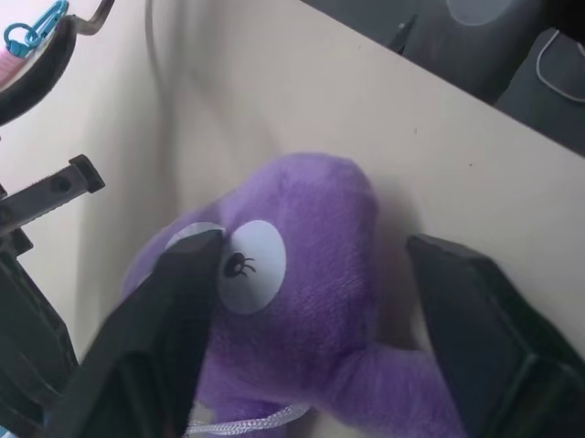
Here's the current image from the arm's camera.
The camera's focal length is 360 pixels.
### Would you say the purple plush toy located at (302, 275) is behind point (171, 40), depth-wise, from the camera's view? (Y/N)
N

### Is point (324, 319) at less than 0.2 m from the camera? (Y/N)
Y

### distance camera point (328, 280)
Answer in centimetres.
9.2 cm

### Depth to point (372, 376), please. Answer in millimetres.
87 mm

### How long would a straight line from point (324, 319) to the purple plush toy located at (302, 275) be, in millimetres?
13 mm

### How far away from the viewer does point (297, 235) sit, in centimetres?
9.8 cm

